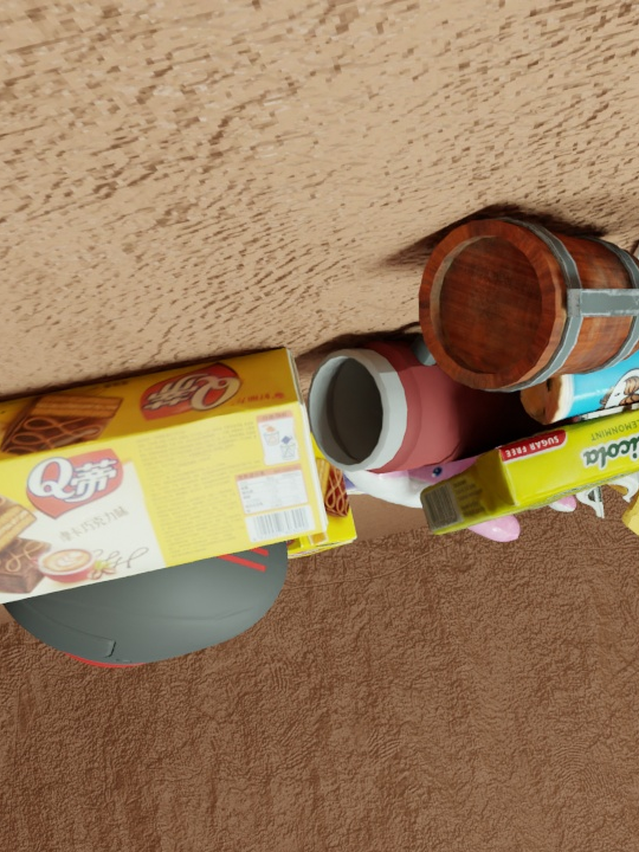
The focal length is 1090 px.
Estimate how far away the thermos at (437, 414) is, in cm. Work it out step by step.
Edge pixels: (312, 436), (519, 397)
Real span across the view: about 14.2 cm
Span in the image = sqrt((519 - 312)^2 + (436 - 397)^2) = 211 px
Distance from the camera = focal length * real span / span in the image = 1090 * 14.2 / 211 = 73.4 cm
